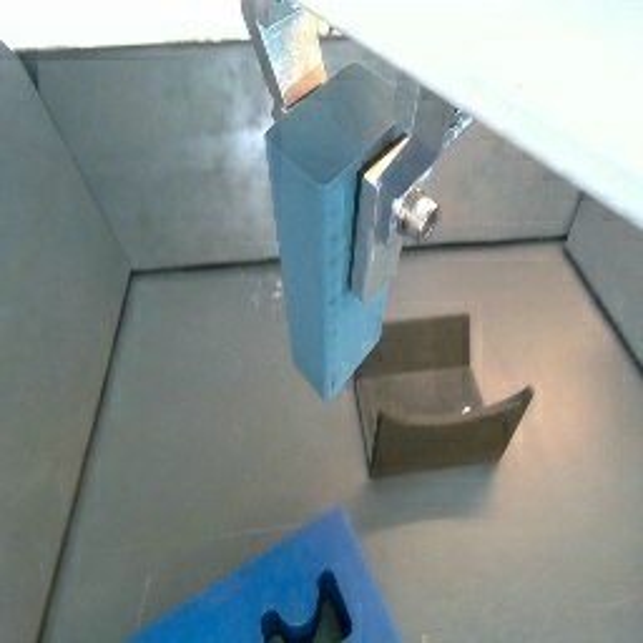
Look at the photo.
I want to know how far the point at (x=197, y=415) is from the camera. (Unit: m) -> Roughly 0.377 meters.
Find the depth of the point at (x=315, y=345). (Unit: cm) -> The point at (x=315, y=345) sits about 17.0 centimeters away.
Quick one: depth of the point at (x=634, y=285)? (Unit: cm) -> I'd say 42.2 centimeters.
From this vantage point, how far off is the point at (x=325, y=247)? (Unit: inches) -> Around 5.0 inches.
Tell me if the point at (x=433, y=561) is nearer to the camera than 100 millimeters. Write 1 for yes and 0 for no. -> 0
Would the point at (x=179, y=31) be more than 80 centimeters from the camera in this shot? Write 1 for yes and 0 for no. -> 0
